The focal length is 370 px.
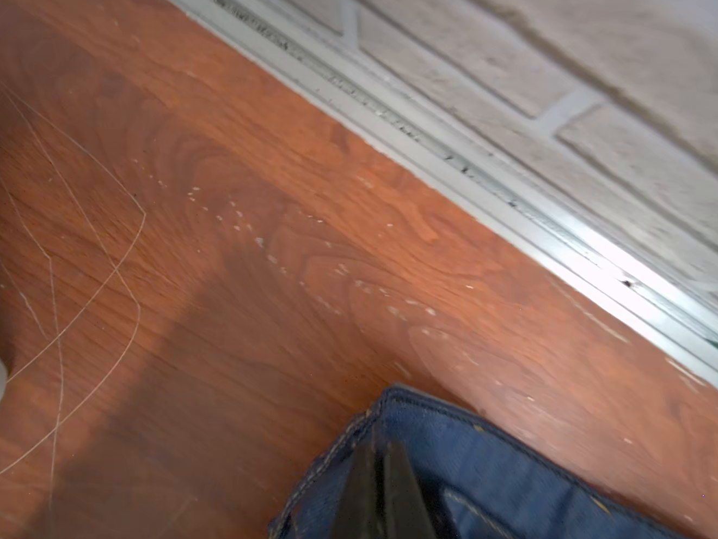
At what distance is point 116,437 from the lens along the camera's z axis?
0.193 meters

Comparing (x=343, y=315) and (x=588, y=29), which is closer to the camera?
(x=588, y=29)

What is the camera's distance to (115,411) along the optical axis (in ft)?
0.633

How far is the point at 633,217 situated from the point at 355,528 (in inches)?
8.70

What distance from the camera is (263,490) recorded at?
19.2 cm

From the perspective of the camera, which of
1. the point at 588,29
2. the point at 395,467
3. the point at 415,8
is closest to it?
the point at 395,467

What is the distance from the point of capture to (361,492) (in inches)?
3.06

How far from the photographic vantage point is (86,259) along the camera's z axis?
0.634 ft

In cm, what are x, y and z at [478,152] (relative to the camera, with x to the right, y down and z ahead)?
(8.1, -7.5, 24.2)

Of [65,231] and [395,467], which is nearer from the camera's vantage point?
[395,467]

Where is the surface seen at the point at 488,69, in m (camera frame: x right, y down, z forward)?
(0.061, -0.089, 0.167)

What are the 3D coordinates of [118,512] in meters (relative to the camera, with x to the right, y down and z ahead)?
(-0.118, 0.112, 0.193)

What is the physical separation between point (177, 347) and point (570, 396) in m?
0.204

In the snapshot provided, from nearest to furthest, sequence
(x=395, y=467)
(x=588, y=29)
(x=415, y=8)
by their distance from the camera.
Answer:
(x=395, y=467)
(x=588, y=29)
(x=415, y=8)

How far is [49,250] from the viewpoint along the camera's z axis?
0.194 meters

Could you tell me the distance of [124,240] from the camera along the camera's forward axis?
193mm

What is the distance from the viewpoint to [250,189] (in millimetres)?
192

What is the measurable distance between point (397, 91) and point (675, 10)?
16.2cm

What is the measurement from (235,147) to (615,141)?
183 millimetres

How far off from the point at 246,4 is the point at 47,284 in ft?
0.651

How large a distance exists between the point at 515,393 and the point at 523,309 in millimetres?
41

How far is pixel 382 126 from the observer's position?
0.240 metres
